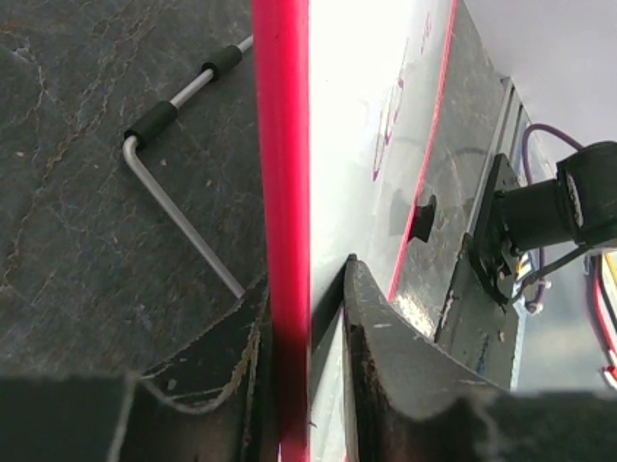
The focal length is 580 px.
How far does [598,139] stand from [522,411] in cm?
88.5

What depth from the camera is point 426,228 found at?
0.39 meters

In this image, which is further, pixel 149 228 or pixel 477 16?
pixel 477 16

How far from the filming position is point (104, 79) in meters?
0.23

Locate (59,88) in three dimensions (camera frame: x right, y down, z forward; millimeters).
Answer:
(-94, -54, 214)

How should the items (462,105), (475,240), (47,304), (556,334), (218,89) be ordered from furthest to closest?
1. (556,334)
2. (462,105)
3. (475,240)
4. (218,89)
5. (47,304)

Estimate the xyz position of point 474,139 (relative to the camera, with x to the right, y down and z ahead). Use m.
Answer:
(0.175, -0.097, 0.598)

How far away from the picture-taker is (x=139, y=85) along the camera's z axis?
0.24 m

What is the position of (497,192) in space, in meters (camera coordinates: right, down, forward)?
(0.191, -0.039, 0.573)

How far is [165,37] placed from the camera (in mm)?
264

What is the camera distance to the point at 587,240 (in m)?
0.51

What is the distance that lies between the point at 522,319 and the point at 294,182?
1.765 ft

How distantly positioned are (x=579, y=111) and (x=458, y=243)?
42.6 centimetres

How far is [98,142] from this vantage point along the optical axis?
222 mm

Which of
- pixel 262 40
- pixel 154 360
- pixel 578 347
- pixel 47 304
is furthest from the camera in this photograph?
pixel 578 347

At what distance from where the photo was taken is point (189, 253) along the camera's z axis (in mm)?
246

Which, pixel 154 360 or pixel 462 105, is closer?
pixel 154 360

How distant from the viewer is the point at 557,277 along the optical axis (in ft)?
2.35

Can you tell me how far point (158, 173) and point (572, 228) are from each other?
15.82 inches

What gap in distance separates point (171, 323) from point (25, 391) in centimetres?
20.1

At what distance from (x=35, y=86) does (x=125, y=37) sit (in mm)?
53

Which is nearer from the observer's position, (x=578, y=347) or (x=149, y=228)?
(x=149, y=228)

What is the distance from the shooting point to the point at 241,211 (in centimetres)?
27.9
